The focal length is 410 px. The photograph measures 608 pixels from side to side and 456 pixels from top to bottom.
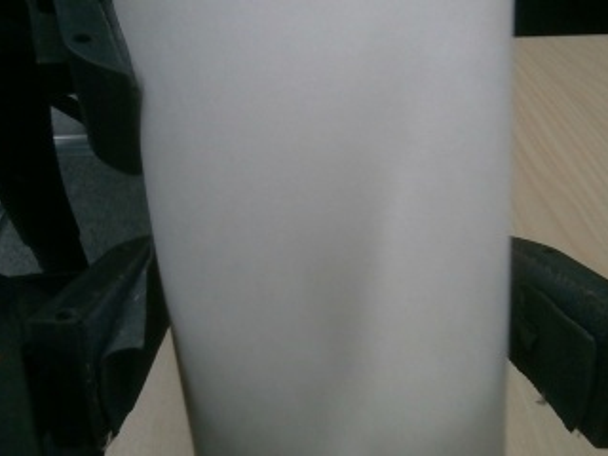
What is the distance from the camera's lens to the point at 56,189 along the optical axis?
384 millimetres

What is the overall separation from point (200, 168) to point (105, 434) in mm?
46

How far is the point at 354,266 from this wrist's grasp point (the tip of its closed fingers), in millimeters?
51

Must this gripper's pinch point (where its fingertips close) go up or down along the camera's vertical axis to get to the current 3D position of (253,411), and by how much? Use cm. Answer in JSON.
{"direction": "down", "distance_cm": 2.1}

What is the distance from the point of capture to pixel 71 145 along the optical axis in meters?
1.172

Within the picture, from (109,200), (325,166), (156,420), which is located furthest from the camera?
(109,200)

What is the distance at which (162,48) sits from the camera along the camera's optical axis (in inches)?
2.47

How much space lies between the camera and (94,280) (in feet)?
0.237

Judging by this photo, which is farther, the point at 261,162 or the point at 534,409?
the point at 534,409

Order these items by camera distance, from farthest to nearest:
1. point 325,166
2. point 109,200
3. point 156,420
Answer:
point 109,200, point 156,420, point 325,166

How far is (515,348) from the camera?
0.274 ft

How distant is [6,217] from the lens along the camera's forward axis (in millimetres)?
968

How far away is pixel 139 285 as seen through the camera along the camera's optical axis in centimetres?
7.5

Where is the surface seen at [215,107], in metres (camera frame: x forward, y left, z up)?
(0.060, 0.013, 0.018)

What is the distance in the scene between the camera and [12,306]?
31.1 centimetres

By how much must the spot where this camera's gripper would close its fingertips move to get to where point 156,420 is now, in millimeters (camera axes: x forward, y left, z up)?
(77, 74, -82)

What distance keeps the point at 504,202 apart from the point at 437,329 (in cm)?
2.5

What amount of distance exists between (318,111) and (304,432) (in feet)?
0.162

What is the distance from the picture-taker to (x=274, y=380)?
0.065 m

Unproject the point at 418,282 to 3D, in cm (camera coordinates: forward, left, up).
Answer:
(6.4, -1.8, -0.8)

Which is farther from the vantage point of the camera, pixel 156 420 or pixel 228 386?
pixel 156 420

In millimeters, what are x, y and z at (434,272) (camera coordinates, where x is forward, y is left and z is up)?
(64, -20, -7)

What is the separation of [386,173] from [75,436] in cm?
6.3

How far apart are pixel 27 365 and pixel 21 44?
222mm

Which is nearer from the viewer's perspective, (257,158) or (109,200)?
(257,158)

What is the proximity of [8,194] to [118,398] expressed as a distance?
1.304ft

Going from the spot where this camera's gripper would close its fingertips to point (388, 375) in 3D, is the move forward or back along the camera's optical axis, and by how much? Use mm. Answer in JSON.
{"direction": "back", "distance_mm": 48}
